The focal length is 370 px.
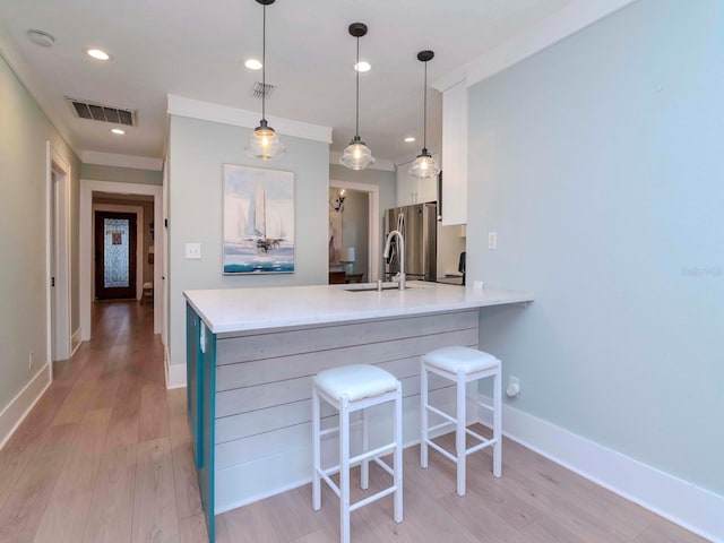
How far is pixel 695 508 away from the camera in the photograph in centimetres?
155

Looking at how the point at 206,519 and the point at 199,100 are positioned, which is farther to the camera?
the point at 199,100

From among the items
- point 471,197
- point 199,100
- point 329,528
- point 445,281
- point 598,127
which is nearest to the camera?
point 329,528

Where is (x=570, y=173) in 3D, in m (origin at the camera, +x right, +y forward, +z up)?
(1.14, 2.02, 0.53)

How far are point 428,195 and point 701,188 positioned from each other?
10.5ft

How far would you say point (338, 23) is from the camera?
2.12 m

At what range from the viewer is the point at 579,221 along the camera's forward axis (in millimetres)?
1982

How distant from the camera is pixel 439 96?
10.0ft

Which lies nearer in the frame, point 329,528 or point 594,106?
point 329,528

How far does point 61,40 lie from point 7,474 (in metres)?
2.52

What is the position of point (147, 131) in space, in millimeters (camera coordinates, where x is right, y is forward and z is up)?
(-2298, 3963, 1498)

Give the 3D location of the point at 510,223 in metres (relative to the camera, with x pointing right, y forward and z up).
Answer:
(0.95, 2.37, 0.31)

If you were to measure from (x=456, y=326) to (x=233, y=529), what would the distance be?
5.37 ft

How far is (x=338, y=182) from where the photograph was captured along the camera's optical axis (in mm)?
4914

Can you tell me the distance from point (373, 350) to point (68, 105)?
11.5ft

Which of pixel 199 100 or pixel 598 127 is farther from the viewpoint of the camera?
pixel 199 100

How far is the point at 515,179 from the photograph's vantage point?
91.7 inches

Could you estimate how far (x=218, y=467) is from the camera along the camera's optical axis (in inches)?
65.4

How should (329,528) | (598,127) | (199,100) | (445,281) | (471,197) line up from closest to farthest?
(329,528)
(598,127)
(471,197)
(199,100)
(445,281)

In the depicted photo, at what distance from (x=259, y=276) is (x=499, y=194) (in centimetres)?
232

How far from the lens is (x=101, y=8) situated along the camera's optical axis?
2.01 m

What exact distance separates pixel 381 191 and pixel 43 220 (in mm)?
3678

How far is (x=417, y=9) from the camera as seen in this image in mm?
2012
